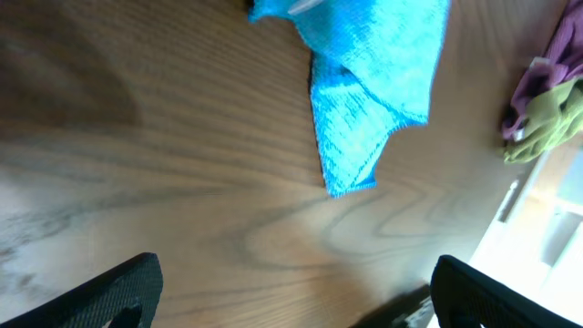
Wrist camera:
### which way to nudge the arm for the whole cloth at 373,39, left or right
right

### Along the gripper's pointing direction, would the whole cloth at 373,39 lie beyond a 6.8 centimetres advance? True or false?
true

### wrist view, how much up or down to line the jaws with the whole cloth at 373,39? Write numbers in words.
six centimetres up

